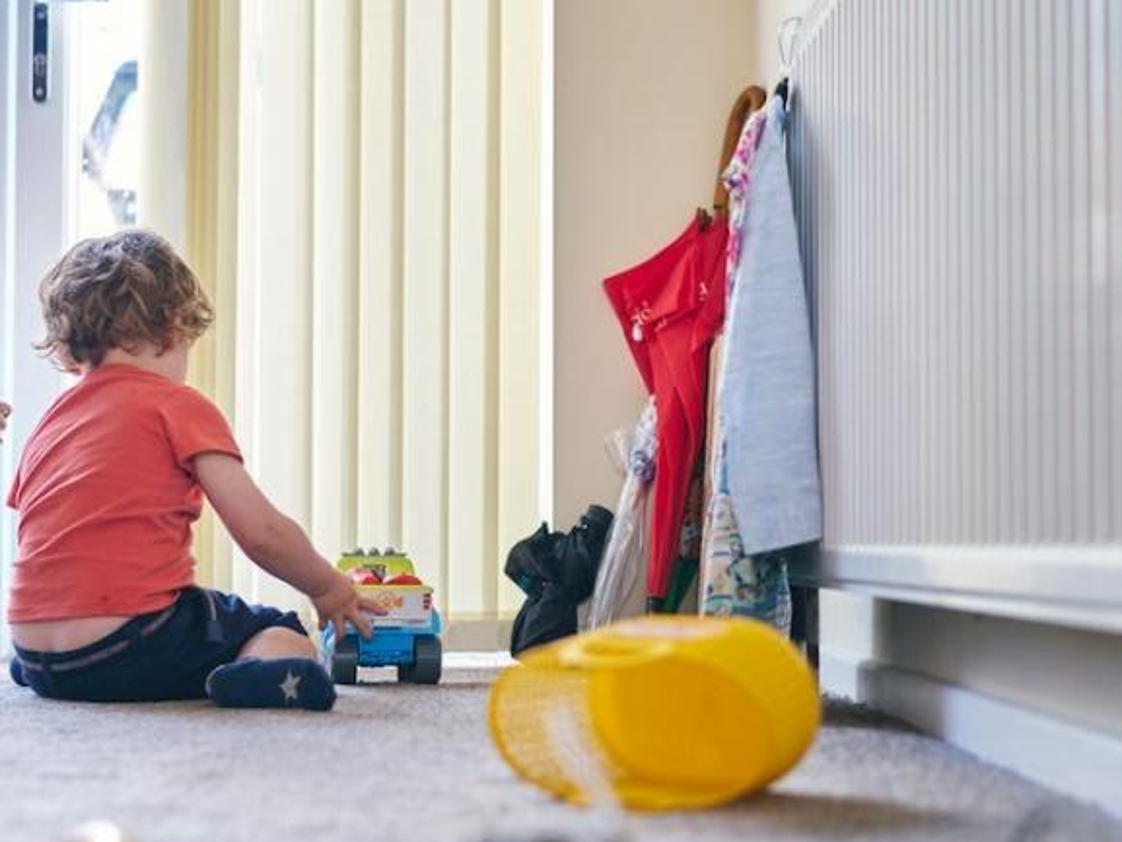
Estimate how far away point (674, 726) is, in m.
1.45
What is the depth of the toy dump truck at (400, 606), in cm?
277.3
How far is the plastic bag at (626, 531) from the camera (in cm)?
284.0
